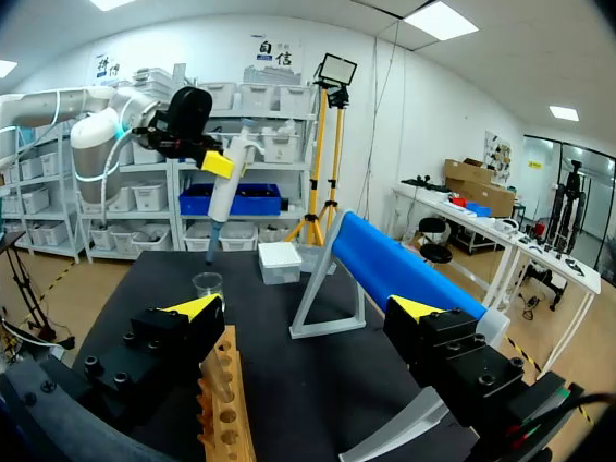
Between pixel x=268, y=177 and pixel x=304, y=110, the lens is nearest to pixel x=304, y=110.
Between pixel x=464, y=165 and pixel x=298, y=74, the lens is nearest to pixel x=298, y=74.
Between pixel x=431, y=196 and pixel x=485, y=125, the lens is nearest to pixel x=431, y=196.
The image puts pixel x=126, y=238 at a depth of 161 cm.
